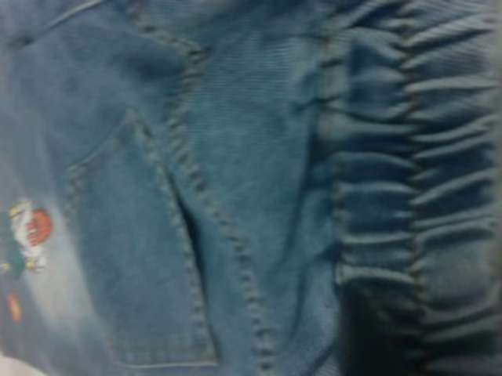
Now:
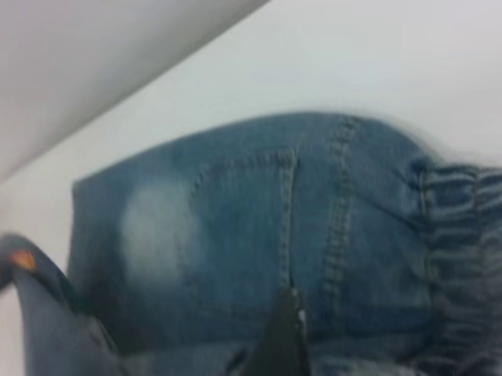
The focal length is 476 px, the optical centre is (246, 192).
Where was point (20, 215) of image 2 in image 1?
out of view
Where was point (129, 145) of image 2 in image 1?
out of view
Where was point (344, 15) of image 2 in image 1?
out of view
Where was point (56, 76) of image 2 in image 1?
out of view
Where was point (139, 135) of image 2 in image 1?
out of view
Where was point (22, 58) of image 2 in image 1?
out of view
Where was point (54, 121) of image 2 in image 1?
out of view
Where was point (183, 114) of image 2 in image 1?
out of view
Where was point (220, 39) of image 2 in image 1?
out of view
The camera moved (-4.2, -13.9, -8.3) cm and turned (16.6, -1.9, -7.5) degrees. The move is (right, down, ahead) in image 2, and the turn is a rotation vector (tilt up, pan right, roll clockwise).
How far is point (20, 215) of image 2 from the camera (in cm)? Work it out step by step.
Same point in image 1: out of view, so can't triangulate
Estimated depth ≈ 73.9 cm
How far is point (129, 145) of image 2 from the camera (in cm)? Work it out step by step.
Same point in image 1: out of view, so can't triangulate
Estimated depth ≈ 49.4 cm
